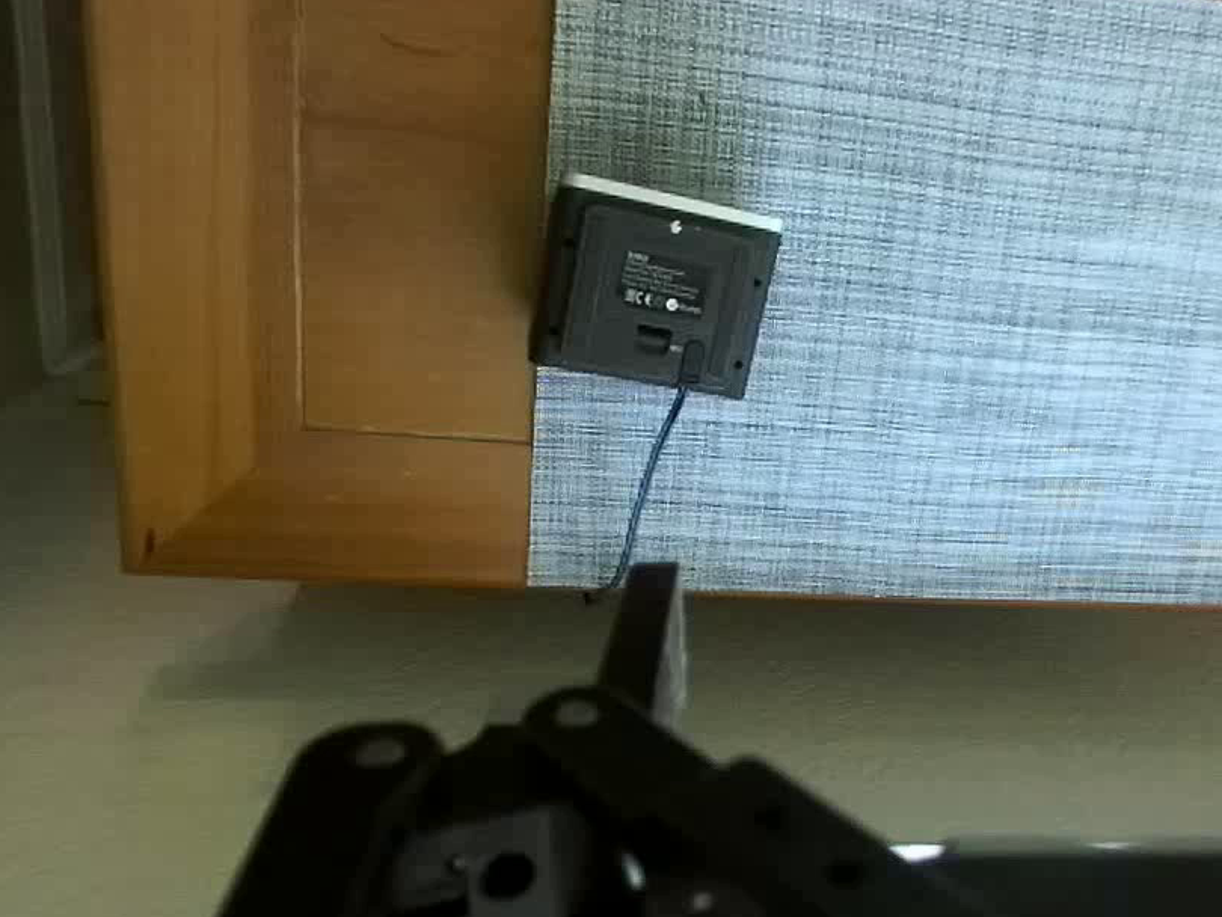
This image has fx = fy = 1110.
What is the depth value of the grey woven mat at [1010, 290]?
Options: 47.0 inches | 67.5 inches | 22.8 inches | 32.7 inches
22.8 inches
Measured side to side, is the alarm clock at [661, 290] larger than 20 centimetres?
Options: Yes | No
No
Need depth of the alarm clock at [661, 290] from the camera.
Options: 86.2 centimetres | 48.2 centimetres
48.2 centimetres
